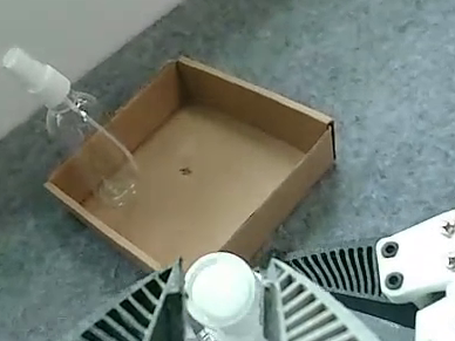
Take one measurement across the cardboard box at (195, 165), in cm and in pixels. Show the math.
Physical span ≈ 15.5 cm
Endpoints: (122, 250), (261, 89)
Span in the image = √((261 − 122)² + (250 − 89)²) = 213 px
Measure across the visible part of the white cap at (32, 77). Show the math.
Physical span ≈ 1.9 cm
Endpoints: (24, 88), (45, 64)
Span in the image = √((45 − 24)² + (88 − 64)²) = 32 px
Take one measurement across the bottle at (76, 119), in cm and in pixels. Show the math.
Physical span ≈ 3.3 cm
Endpoints: (52, 136), (92, 109)
Span in the image = √((92 − 52)² + (136 − 109)²) = 48 px
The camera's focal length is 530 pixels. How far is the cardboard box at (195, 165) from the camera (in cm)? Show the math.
Distance = focal length × physical span ÷ span in the image = 530 × 15.5 ÷ 213 = 38.6 cm
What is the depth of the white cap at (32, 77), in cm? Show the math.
Distance = focal length × physical span ÷ span in the image = 530 × 1.9 ÷ 32 = 31.5 cm
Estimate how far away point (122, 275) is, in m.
0.379
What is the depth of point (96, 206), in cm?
42.3
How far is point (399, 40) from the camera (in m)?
0.439
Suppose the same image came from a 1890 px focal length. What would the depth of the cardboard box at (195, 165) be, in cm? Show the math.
Distance = focal length × physical span ÷ span in the image = 1890 × 15.5 ÷ 213 = 137.5 cm
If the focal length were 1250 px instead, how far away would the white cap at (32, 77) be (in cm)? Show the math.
Distance = focal length × physical span ÷ span in the image = 1250 × 1.9 ÷ 32 = 74.2 cm
